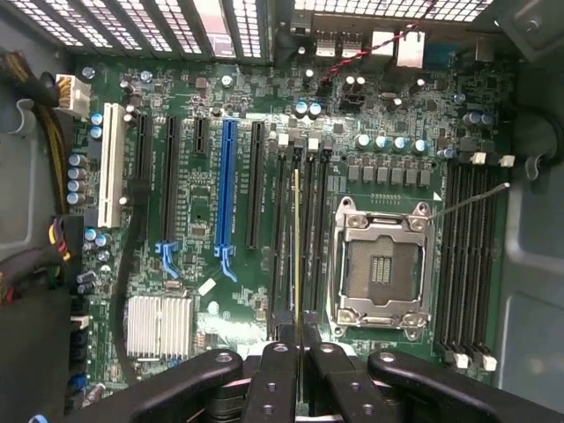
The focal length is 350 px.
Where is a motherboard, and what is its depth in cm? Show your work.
Location: (302, 189)
Edges: (84, 225), (503, 228)
Apparent size = sqrt((503 - 84)^2 + (228 - 225)^2) = 419 px
Real size: about 30.7 cm
Depth = focal length * real size / apparent size = 350 * 30.7 / 419 = 25.6 cm
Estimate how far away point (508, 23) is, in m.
0.198
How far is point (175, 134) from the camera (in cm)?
25.0
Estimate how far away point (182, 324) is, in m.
0.250
